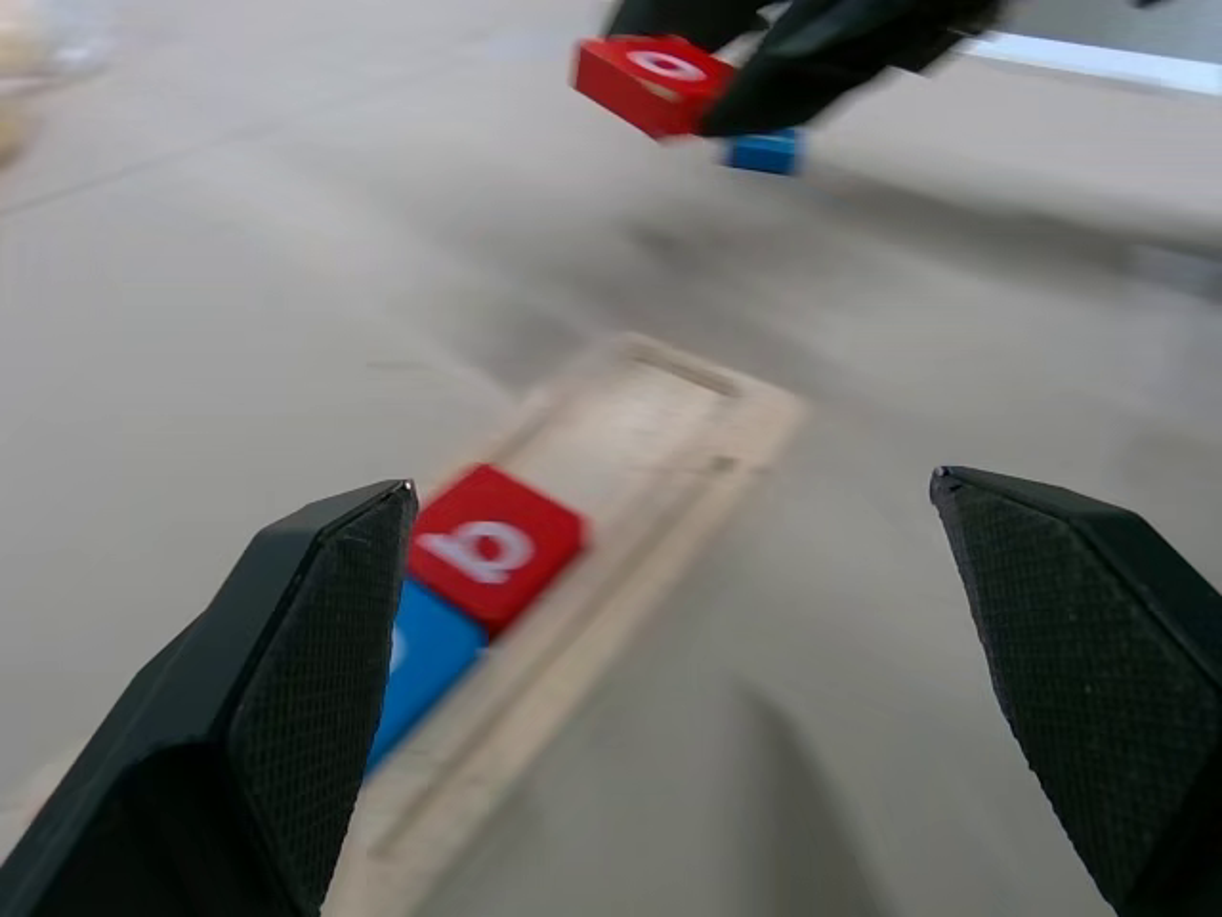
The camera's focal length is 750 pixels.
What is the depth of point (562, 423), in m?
0.195
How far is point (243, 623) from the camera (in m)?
0.063
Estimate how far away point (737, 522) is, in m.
0.172
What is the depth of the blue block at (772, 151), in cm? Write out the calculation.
Actual size: about 2.9 cm
Edge pixels: (728, 151), (799, 151)
Apparent size = 799 - 728 = 71 px
Depth = focal length * actual size / apparent size = 750 * 2.9 / 71 = 30.6 cm
